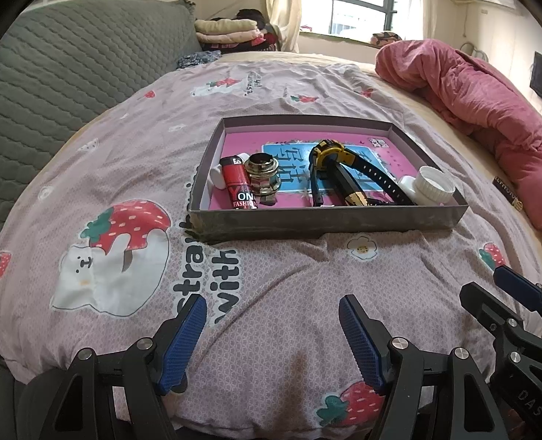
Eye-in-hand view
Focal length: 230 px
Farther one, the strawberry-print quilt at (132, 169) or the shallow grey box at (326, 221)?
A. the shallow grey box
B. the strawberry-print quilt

B

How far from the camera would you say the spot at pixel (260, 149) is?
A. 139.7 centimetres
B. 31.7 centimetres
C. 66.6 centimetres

B

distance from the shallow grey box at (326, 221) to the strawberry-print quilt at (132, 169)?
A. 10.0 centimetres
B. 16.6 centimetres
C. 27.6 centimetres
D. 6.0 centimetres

C

